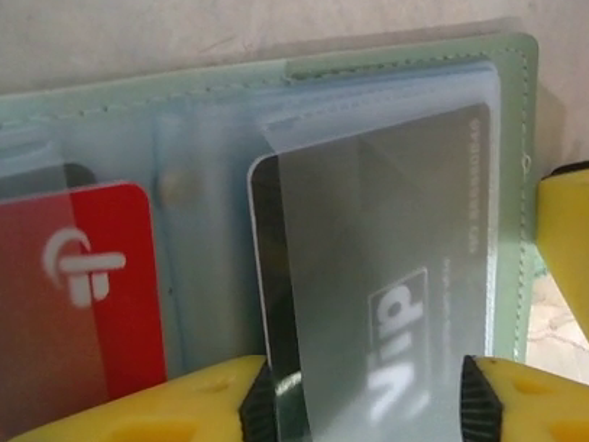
(1) As a shutter curtain closes across the frame starting from the left, which is hidden last, the black credit card @ x=376, y=257 or the red credit card @ x=29, y=300? Return JSON.
Solution: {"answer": "the black credit card"}
(2) Going to the red credit card @ x=29, y=300 after the black credit card @ x=376, y=257, would the gripper head right or left? Return JSON.
Solution: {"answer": "left"}
